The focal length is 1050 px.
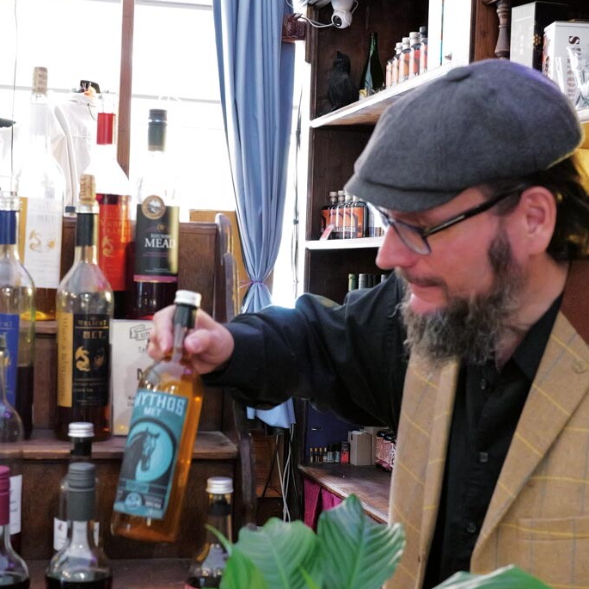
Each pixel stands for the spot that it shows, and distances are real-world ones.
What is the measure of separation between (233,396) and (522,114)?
2.14ft

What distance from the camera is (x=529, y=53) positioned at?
8.23 ft

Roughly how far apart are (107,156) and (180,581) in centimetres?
68

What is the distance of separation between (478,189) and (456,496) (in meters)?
0.45

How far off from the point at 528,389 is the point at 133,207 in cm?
81

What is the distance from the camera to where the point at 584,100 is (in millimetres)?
2212

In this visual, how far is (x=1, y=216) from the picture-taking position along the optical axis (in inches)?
58.6

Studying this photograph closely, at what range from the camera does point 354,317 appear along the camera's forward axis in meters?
1.72

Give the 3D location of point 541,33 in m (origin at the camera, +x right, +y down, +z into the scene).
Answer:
(0.58, -0.61, 2.49)

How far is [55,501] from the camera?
5.30 feet

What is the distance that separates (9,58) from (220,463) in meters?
4.41

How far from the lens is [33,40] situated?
5.63m

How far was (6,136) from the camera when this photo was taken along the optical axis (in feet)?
12.2

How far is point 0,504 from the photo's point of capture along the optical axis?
1.21 meters

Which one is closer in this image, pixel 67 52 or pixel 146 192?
pixel 146 192

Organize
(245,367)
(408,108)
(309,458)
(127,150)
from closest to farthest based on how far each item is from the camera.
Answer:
1. (408,108)
2. (245,367)
3. (309,458)
4. (127,150)

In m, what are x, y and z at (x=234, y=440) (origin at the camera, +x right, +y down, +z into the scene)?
(-0.10, 0.24, 1.70)

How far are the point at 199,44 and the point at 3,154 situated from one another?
2.24 meters

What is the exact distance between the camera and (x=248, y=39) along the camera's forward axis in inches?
193

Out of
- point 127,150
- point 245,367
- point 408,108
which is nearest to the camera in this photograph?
point 408,108

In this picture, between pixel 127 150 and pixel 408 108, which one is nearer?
pixel 408 108

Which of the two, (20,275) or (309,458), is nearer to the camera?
(20,275)

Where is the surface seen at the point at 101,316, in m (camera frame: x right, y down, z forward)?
(-0.29, 0.03, 1.56)
